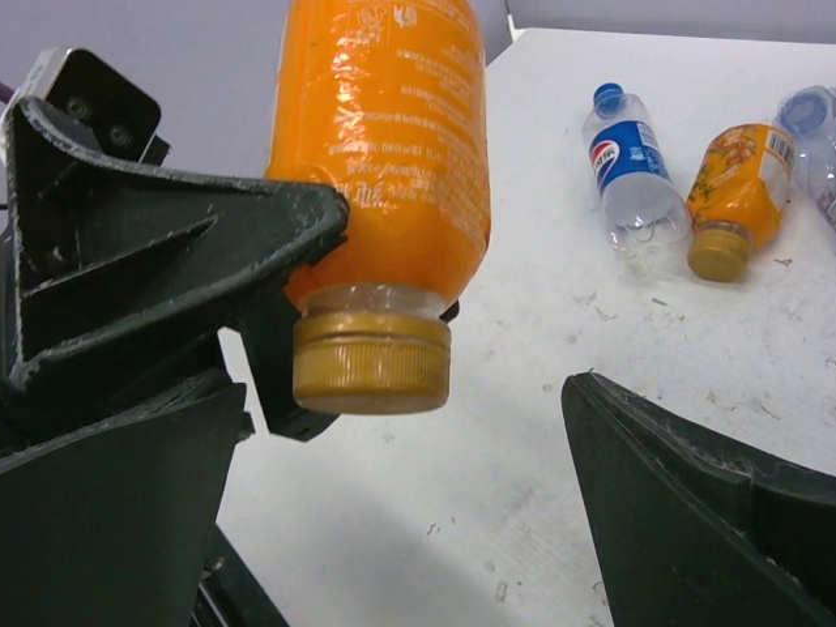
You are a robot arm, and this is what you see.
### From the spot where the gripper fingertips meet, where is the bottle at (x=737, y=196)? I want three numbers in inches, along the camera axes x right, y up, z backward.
(9.3, 4.0, -10.0)

